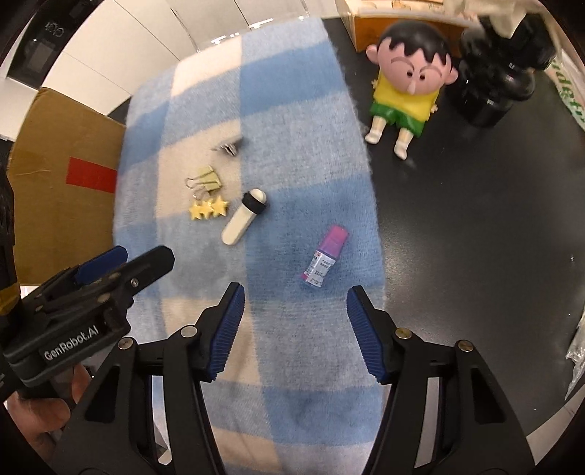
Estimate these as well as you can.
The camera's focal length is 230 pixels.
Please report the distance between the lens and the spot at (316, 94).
Approximately 21.4cm
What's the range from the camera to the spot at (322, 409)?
Approximately 18.5cm
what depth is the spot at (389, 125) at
Approximately 19.5cm
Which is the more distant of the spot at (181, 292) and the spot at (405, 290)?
The spot at (181, 292)
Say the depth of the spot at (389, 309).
Approximately 18.2cm
